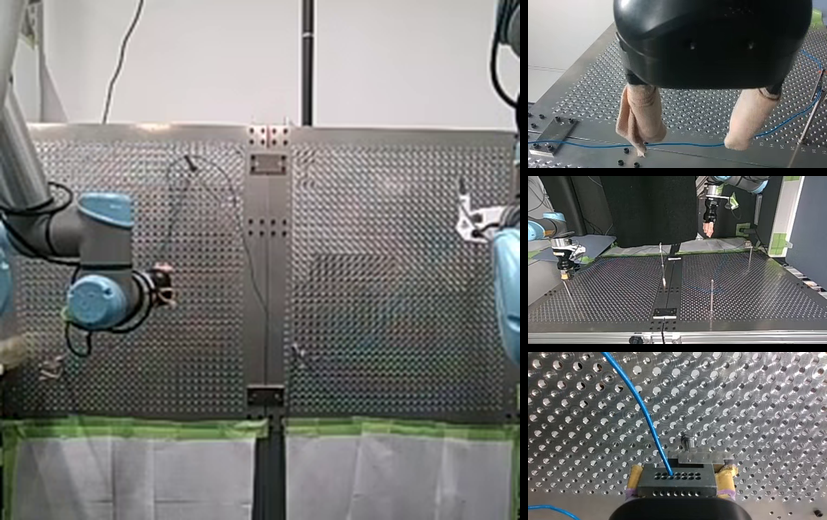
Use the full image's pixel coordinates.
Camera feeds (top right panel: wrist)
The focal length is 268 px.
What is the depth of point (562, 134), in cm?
54.5
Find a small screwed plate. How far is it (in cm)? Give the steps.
Location: (554, 136)
Edge pixels: (539, 155), (568, 117)
Apparent span = √((568 − 539)² + (155 − 117)²) = 48 px
Actual span ≈ 10.2 cm
Depth = focal length × actual span ÷ apparent span = 268 × 10.2 ÷ 48 = 56.9 cm
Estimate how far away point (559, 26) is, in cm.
170.7
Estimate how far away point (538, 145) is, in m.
0.518
